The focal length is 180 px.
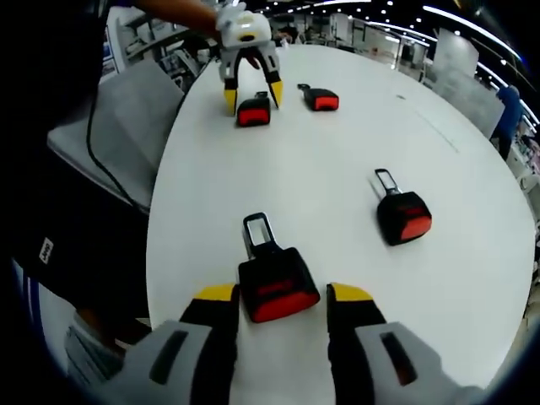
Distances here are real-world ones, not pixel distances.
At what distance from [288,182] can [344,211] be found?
2.62 inches

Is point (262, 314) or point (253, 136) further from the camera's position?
point (253, 136)

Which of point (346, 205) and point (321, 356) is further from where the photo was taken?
point (346, 205)

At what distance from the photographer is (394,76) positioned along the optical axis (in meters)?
0.555

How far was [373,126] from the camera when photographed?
25.2cm

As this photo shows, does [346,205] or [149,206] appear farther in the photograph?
[149,206]

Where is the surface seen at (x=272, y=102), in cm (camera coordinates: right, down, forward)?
(-0.6, -20.4, 30.6)

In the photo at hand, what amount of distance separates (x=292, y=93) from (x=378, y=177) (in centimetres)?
27.7

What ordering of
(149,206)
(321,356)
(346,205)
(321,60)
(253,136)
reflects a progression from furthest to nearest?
1. (321,60)
2. (253,136)
3. (149,206)
4. (346,205)
5. (321,356)

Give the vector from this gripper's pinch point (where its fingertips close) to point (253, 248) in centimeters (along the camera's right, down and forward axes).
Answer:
(-2.2, -2.9, 1.2)

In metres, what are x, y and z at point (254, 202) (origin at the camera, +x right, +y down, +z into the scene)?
(-0.022, -0.004, 0.178)

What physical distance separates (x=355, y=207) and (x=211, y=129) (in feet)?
0.819

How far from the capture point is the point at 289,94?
0.329m

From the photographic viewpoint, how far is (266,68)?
0.241m

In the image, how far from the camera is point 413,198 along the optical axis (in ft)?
0.442

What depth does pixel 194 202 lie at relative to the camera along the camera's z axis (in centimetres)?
18.4

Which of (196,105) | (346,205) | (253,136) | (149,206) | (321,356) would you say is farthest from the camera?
(196,105)

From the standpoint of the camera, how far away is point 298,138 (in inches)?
9.14

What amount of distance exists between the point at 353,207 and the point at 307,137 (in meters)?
0.122

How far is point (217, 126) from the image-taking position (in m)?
0.268

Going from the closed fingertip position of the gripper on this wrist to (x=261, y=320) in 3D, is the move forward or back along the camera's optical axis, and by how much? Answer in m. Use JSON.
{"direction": "back", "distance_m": 0.028}

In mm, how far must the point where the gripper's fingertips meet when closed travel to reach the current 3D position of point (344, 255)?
61

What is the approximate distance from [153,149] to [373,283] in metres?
0.397

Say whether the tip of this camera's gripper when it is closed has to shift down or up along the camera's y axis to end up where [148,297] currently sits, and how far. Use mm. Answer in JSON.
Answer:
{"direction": "down", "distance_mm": 28}

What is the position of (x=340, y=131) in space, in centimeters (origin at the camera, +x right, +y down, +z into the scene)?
(9.8, -11.5, 24.1)

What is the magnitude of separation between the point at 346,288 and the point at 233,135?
244mm

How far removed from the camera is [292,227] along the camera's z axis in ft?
0.527
